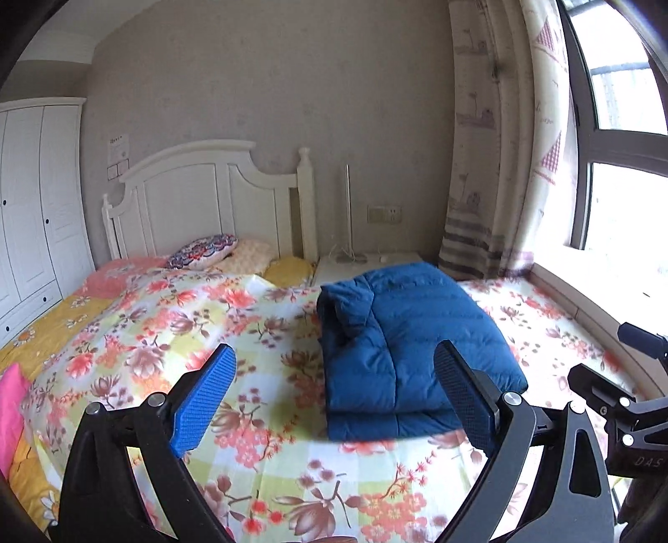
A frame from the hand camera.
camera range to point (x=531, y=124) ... 44.1 cm
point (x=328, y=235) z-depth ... 130.4 cm
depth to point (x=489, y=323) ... 29.9 cm
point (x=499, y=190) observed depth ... 70.5 cm
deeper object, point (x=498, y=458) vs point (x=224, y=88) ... Point (x=224, y=88)
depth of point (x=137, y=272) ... 107.9 cm
